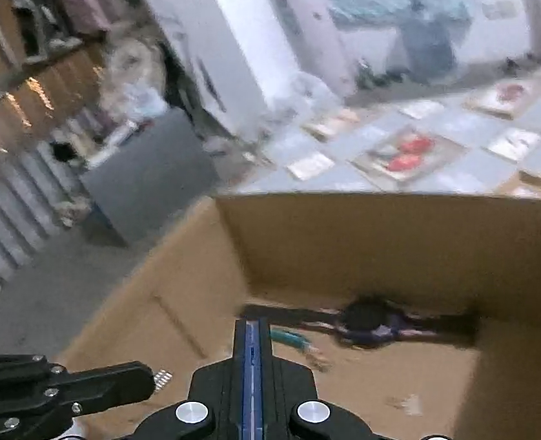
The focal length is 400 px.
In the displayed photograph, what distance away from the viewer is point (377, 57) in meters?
2.054

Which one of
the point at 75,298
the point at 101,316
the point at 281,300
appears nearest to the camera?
the point at 101,316

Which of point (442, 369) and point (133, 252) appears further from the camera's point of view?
point (133, 252)

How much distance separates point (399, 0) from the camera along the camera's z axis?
5.884 feet

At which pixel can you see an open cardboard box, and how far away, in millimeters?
(375, 238), 282 millimeters

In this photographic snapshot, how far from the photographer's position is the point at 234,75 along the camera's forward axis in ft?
6.360

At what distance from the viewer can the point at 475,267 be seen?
0.795 feet

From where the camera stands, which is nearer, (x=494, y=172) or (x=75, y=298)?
(x=494, y=172)

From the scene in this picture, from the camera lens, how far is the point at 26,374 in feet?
0.547

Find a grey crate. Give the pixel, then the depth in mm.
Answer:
[150, 174], 1687 mm

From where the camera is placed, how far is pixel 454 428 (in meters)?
0.210

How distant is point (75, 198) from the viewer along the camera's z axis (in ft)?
8.154

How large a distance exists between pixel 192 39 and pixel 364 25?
92.8 centimetres

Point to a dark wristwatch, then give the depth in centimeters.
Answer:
[365,322], 29.6 centimeters

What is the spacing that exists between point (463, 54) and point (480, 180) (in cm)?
185.6

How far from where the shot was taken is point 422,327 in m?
0.277

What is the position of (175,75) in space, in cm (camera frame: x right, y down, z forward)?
(-52.9, -81.4, 208.9)

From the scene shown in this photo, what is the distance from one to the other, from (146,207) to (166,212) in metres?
0.098

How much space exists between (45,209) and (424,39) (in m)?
2.522

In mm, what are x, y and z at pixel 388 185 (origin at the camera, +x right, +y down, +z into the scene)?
(141, -42, 461)
